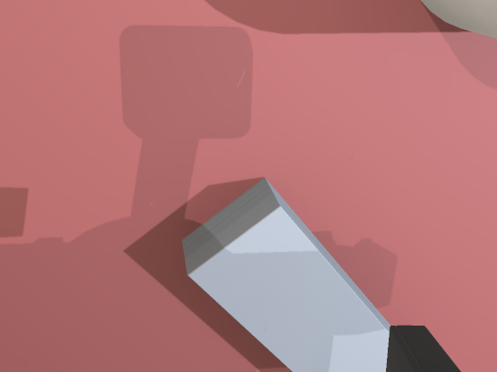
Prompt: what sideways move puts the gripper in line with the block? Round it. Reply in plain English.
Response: My estimate is 3 cm right.

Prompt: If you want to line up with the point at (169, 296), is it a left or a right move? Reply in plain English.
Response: left

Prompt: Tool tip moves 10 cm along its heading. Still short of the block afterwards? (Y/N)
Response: N

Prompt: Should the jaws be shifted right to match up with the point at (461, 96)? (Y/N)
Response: Y

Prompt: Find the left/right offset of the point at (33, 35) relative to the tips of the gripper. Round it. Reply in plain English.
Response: 6 cm left to line up with the point at (33, 35).

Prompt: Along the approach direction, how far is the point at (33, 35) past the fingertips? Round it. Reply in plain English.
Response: Close to 7 cm.

